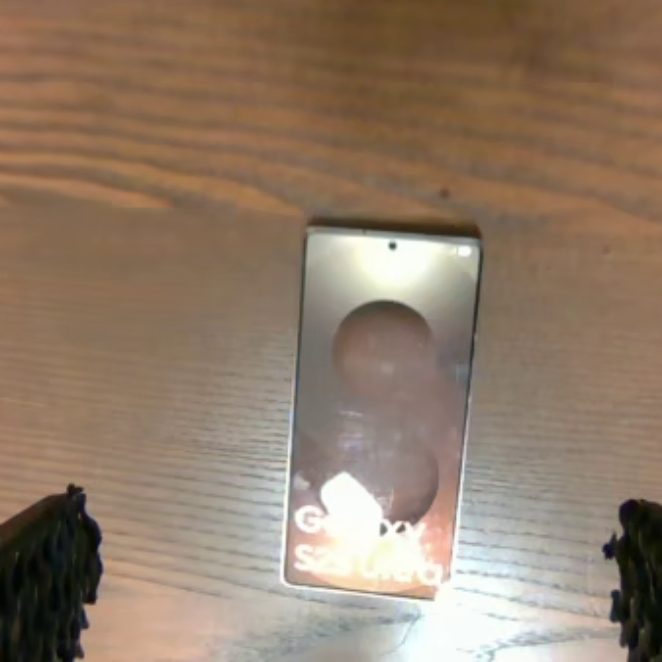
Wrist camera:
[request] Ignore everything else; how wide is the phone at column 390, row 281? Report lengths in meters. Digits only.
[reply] 0.075
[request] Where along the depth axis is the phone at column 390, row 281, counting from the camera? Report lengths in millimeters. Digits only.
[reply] 275
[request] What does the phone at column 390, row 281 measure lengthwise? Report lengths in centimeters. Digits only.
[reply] 16.1
